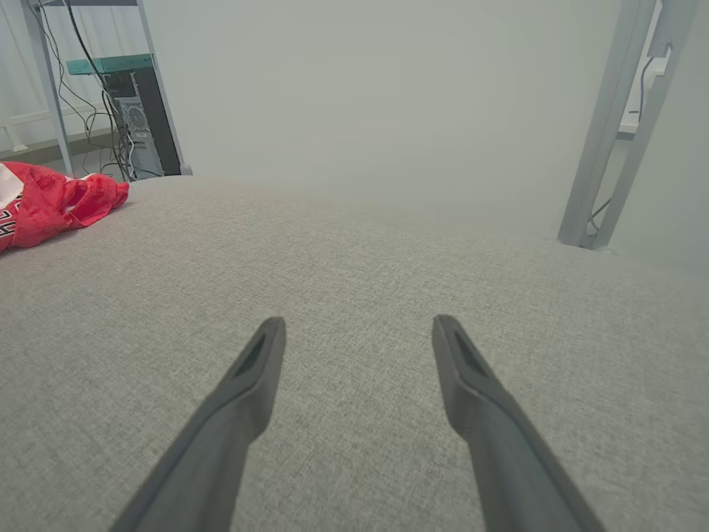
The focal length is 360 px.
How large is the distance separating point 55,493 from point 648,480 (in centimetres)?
19.9

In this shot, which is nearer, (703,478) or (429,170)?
(703,478)

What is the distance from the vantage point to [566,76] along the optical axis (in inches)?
18.82

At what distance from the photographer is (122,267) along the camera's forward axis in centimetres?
24.9

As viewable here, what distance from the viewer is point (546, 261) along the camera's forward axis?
0.808 ft

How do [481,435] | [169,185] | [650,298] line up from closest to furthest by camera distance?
[481,435] < [650,298] < [169,185]

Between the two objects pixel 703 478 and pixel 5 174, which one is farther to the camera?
pixel 5 174

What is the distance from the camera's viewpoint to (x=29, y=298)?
222 millimetres

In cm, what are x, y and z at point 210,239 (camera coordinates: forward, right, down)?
(28.4, -11.1, -2.0)

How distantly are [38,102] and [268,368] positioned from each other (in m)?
2.852

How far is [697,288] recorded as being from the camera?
8.50 inches

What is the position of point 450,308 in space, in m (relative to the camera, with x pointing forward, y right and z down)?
(0.196, 0.051, 0.023)

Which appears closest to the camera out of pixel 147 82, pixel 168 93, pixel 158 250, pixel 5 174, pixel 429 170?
pixel 158 250

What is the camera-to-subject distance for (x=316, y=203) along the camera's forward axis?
1.226 ft

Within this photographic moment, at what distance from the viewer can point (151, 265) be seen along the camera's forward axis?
0.817ft

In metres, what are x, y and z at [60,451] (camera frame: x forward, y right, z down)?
(0.130, -0.112, 0.070)

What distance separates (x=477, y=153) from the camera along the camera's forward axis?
1.902 ft

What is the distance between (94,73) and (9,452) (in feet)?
4.996

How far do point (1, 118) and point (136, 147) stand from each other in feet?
3.989

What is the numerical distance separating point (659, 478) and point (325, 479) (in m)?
0.109

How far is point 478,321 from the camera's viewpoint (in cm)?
18.4

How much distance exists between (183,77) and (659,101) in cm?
92.2
